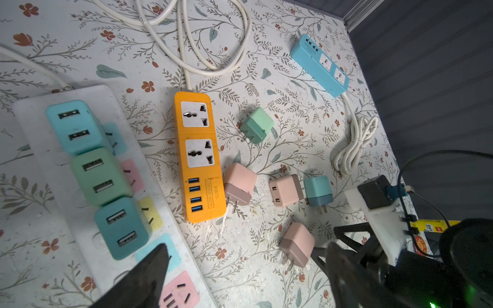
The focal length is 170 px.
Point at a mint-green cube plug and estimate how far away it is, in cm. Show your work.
Position in the image: (257, 125)
Edges: (247, 137), (268, 115)
Apparent span = sqrt((268 - 247)**2 + (137 - 115)**2) = 30 px
Real span ~ 5.1 cm
Depth = focal length * real span / apparent span = 170 * 5.1 / 30 = 28.9 cm
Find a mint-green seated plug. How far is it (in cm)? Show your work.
Position in the image: (101, 176)
Edges: (88, 151), (112, 201)
Apparent span = sqrt((112 - 88)**2 + (201 - 151)**2) = 55 px
Real span ~ 4.2 cm
Depth = focal length * real span / apparent span = 170 * 4.2 / 55 = 13.0 cm
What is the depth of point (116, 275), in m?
0.160
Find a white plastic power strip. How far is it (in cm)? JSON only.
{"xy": [58, 176], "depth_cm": 15.9}
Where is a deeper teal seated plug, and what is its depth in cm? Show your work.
Position in the image: (121, 226)
Edges: (112, 202), (136, 250)
Apparent span = sqrt((136 - 112)**2 + (250 - 202)**2) = 54 px
Real span ~ 4.0 cm
Depth = focal length * real span / apparent span = 170 * 4.0 / 54 = 12.6 cm
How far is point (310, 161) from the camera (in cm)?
35.0
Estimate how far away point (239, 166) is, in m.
0.248
